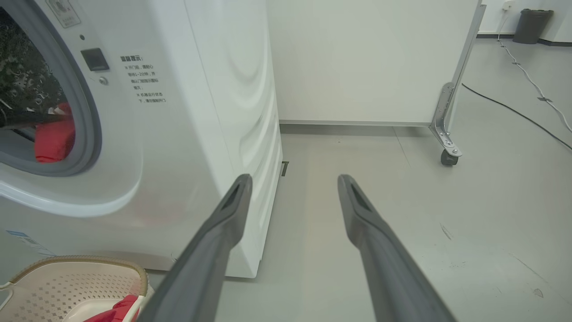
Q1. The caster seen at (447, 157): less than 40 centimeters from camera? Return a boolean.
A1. False

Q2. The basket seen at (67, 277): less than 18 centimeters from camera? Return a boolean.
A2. False

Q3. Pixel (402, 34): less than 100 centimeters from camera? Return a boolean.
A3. True

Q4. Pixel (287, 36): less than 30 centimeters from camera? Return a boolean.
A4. False

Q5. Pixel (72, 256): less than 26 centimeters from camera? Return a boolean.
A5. False

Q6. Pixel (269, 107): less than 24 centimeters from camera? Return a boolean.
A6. False

